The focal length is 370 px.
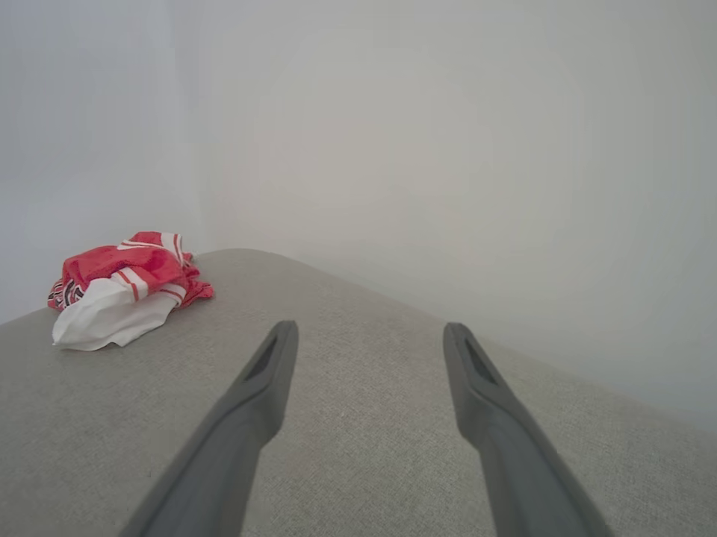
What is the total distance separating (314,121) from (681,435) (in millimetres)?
598

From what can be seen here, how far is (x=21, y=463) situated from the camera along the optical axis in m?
0.258

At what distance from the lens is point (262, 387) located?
0.082 m

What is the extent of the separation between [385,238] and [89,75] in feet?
2.186

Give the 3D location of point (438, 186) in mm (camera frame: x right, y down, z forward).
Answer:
(111, -114, 510)

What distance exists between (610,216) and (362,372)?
31.9 centimetres

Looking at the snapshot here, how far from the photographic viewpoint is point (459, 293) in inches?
21.48

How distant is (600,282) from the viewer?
42.7cm

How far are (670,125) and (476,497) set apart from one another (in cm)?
37.9

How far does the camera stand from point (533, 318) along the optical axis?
0.490 m

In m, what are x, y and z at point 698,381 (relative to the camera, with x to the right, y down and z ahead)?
(0.382, 0.127, 0.398)

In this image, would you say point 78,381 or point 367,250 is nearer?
point 78,381

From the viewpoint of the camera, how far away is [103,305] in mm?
342

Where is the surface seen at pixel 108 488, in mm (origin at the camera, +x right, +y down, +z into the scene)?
(-163, 145, 240)

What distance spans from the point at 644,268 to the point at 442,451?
0.316 m

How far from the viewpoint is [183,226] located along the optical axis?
3.129ft

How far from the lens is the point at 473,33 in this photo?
0.421m

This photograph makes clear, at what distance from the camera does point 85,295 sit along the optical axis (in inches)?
14.01

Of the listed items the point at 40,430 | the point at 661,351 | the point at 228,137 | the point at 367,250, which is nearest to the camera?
the point at 40,430

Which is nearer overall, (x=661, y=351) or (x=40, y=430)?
(x=40, y=430)

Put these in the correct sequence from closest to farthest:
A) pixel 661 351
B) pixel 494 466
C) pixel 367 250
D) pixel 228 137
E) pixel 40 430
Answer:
pixel 494 466 < pixel 40 430 < pixel 661 351 < pixel 367 250 < pixel 228 137

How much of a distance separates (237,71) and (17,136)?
42.0 centimetres

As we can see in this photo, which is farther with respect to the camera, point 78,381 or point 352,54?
point 352,54
